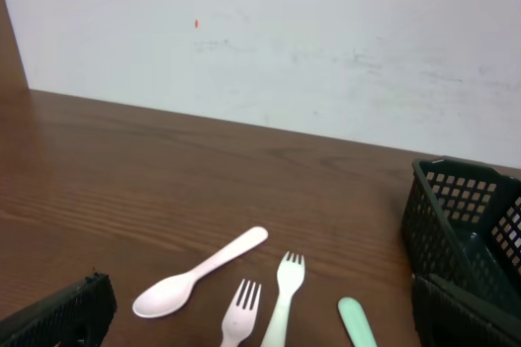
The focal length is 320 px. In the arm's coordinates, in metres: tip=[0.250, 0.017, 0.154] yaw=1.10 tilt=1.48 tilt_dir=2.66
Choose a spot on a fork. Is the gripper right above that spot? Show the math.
Fork: pixel (238, 322)
Going straight down, the gripper lands: below the picture
Offset right in the picture ~ 0.005 m
Offset up in the picture ~ 0.100 m
Picture right, in the arm's axes = (cos(yaw), sin(yaw)) = (cos(1.10), sin(1.10)) = (0.454, 0.891)
Picture up, in the arm's axes = (-sin(yaw), cos(yaw)) = (-0.891, 0.454)
Move = offset right * picture right + offset up * picture up = 0.005 * (0.454, 0.891) + 0.100 * (-0.891, 0.454) = (-0.087, 0.050) m
New position = tip + move = (0.250, 0.017) + (-0.087, 0.050) = (0.163, 0.067) m
Distance to move = sqrt((-0.087)**2 + 0.050**2) = 0.100 m
Lined up (within 0.02 m)? 0.100 >= 0.02, so no
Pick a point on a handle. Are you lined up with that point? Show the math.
Handle: pixel (255, 235)
Going straight down, the gripper lands: below the picture
Offset right in the picture ~ 0.018 m
Offset up in the picture ~ 0.205 m
Picture right, in the arm's axes = (cos(yaw), sin(yaw)) = (cos(1.10), sin(1.10)) = (0.454, 0.891)
Picture up, in the arm's axes = (-sin(yaw), cos(yaw)) = (-0.891, 0.454)
Move = offset right * picture right + offset up * picture up = 0.018 * (0.454, 0.891) + 0.205 * (-0.891, 0.454) = (-0.174, 0.109) m
New position = tip + move = (0.250, 0.017) + (-0.174, 0.109) = (0.076, 0.126) m
Distance to move = sqrt((-0.174)**2 + 0.109**2) = 0.205 m
Lined up (within 0.02 m)? 0.205 >= 0.02, so no
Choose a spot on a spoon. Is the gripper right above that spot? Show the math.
Spoon: pixel (163, 298)
Going straight down, the gripper lands: below the picture
Offset right in the picture ~ -0.060 m
Offset up in the picture ~ 0.116 m
Picture right, in the arm's axes = (cos(yaw), sin(yaw)) = (cos(1.10), sin(1.10)) = (0.454, 0.891)
Picture up, in the arm's axes = (-sin(yaw), cos(yaw)) = (-0.891, 0.454)
Move = offset right * picture right + offset up * picture up = -0.060 * (0.454, 0.891) + 0.116 * (-0.891, 0.454) = (-0.131, -0.001) m
New position = tip + move = (0.250, 0.017) + (-0.131, -0.001) = (0.119, 0.016) m
Distance to move = sqrt((-0.131)**2 + (-0.001)**2) = 0.131 m
Lined up (within 0.02 m)? 0.131 >= 0.02, so no
